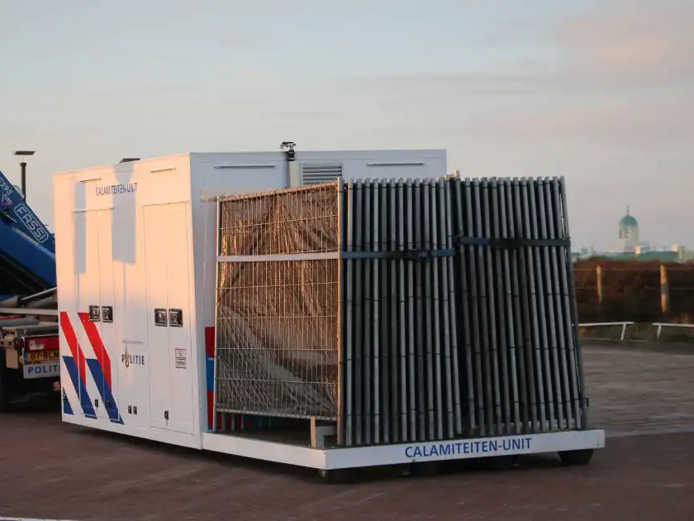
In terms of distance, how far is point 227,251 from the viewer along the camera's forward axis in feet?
40.8

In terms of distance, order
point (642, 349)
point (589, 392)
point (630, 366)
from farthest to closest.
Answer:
point (642, 349), point (630, 366), point (589, 392)

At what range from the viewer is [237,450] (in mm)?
12095

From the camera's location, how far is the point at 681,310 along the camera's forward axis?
35428 millimetres

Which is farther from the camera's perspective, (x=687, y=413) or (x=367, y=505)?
(x=687, y=413)

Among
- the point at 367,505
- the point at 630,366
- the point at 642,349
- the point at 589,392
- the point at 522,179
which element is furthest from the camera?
the point at 642,349

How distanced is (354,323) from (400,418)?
0.91 m

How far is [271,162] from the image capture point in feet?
42.4

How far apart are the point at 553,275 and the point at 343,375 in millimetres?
2231

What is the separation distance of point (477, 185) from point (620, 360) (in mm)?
13380

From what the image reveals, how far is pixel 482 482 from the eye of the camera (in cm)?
1106

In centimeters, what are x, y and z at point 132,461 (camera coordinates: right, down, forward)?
(-212, 198, 1298)

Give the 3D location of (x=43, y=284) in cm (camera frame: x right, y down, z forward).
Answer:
(-475, 38, 2047)

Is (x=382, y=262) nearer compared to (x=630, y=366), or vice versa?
(x=382, y=262)

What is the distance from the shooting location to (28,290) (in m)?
20.5

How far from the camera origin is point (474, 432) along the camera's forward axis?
37.6 feet

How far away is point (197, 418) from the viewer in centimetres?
1264

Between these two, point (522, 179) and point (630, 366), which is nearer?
point (522, 179)

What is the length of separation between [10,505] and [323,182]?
433 centimetres

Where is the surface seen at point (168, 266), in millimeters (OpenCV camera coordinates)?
(-1774, 62, 13090)

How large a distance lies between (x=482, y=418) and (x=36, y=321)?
27.0 ft

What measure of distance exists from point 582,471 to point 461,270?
203 cm

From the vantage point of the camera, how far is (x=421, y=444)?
440 inches
